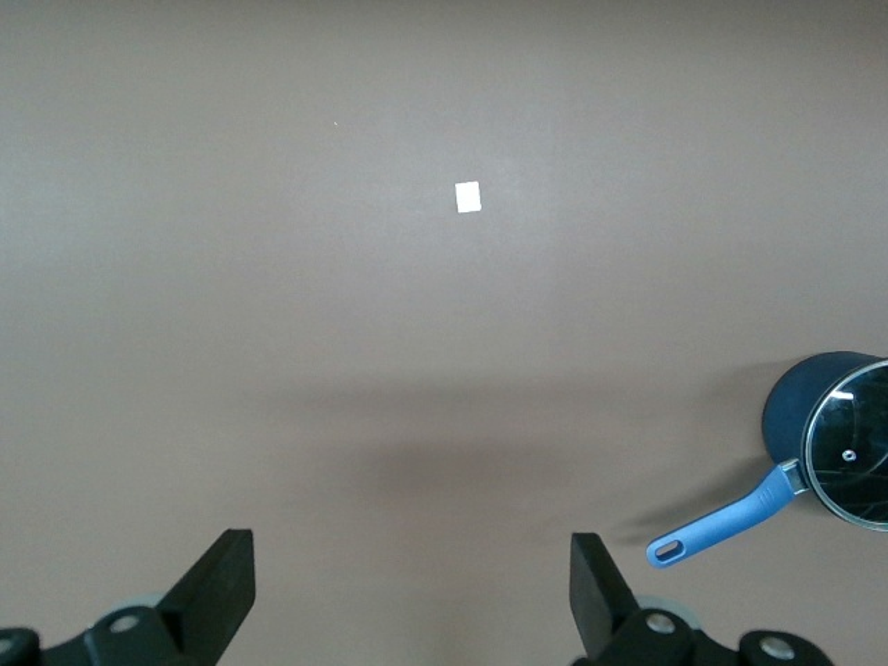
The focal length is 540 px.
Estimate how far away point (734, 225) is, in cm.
56.8
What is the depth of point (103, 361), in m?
0.609
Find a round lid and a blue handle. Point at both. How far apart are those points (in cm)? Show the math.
Round lid: at (847, 447), depth ≈ 50.9 cm
Blue handle: at (774, 491), depth ≈ 51.8 cm
Gap in the image plane ≈ 7.8 cm
Depth gap = 51.8 - 50.9 = 0.9 cm
Distance = √(gap in the image plane² + depth gap²) = √(7.8² + 0.9²) = 7.9 cm
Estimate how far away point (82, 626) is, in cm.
64.9
